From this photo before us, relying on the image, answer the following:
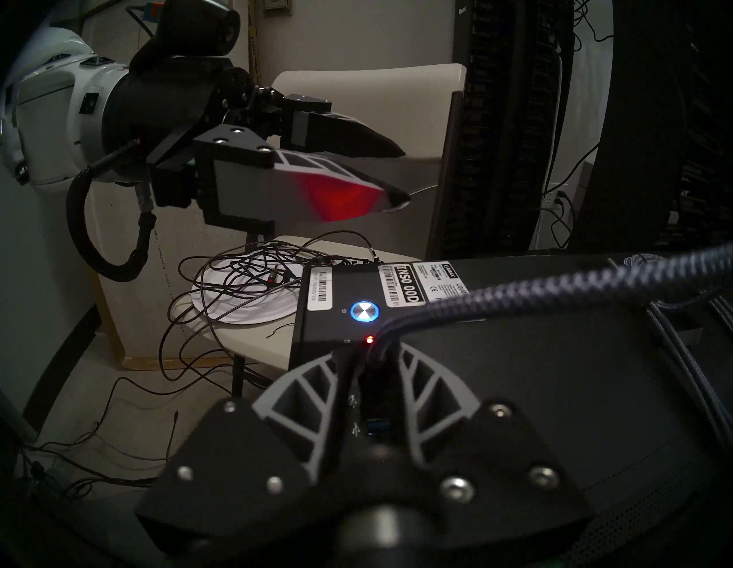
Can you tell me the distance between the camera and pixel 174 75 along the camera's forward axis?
0.13 meters

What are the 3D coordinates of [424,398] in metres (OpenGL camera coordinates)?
(0.019, -0.037, -0.082)

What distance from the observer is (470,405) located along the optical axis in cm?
7.6

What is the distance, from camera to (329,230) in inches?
42.57

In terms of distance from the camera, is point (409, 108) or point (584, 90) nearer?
point (409, 108)

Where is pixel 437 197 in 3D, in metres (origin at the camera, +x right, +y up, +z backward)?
(0.151, 0.161, -0.553)

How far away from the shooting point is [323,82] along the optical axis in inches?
25.22

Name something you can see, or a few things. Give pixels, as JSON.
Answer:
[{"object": "free blue USB port", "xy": [373, 427]}]

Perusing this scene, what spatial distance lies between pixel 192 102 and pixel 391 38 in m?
0.91

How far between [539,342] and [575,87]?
1.25m

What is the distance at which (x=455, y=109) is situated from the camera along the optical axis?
0.52m

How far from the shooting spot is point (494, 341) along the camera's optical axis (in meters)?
0.15

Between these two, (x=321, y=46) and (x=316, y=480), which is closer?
(x=316, y=480)

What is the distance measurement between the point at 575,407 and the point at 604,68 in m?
1.40

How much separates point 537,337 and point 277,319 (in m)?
0.42

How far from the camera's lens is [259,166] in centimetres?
11.9

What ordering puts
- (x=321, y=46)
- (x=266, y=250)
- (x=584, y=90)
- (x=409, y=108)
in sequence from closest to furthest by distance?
(x=409, y=108) → (x=266, y=250) → (x=321, y=46) → (x=584, y=90)

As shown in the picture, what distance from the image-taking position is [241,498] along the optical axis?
4.9 cm
